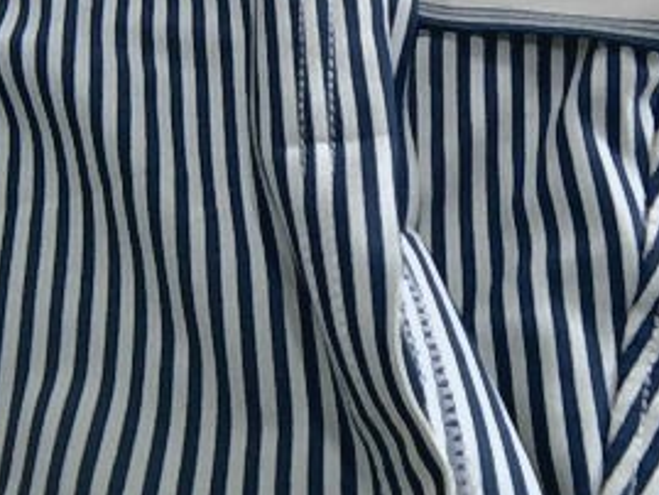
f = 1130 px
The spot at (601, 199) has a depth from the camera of 23.9 cm.
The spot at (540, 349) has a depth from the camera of 22.9 cm.
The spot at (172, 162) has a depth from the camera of 25.3 cm.
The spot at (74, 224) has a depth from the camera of 25.7 cm.
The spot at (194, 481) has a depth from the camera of 22.3 cm.
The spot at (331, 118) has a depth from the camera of 24.3 cm.
